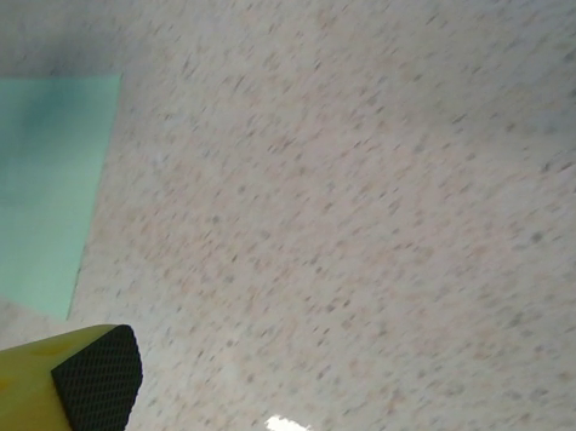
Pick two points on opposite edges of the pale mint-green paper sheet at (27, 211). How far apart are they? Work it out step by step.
Actual size: about 18.7 cm
Opposite edges: (8, 299), (58, 79)
Size in pixels = sqrt((58 - 8)^2 + (299 - 79)^2) = 226 px
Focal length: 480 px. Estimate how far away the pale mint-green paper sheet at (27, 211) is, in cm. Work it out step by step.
Distance = focal length * actual size / size in pixels = 480 * 18.7 / 226 = 39.7 cm
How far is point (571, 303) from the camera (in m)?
0.200
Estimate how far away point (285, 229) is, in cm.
27.2
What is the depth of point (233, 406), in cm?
26.6
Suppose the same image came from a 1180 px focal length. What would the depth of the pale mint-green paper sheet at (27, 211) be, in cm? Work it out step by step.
Distance = focal length * actual size / size in pixels = 1180 * 18.7 / 226 = 97.6 cm
